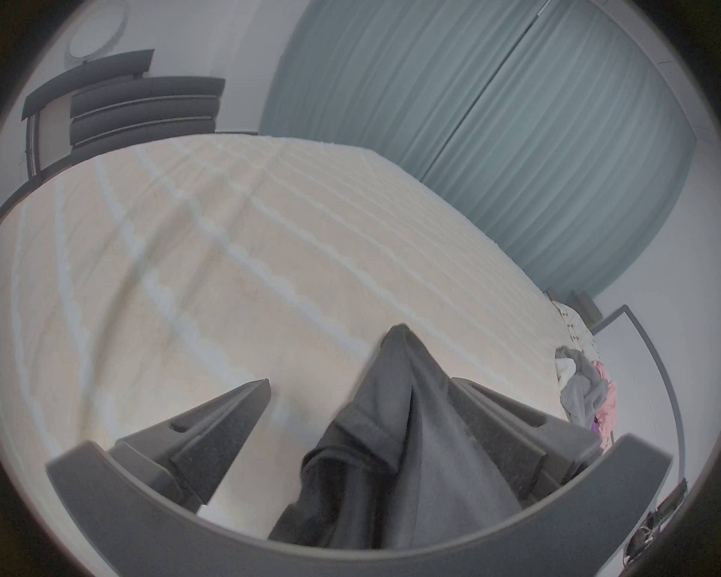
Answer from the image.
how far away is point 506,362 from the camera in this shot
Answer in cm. 24.8
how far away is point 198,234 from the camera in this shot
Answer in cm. 14.6
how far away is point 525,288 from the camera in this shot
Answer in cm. 66.6
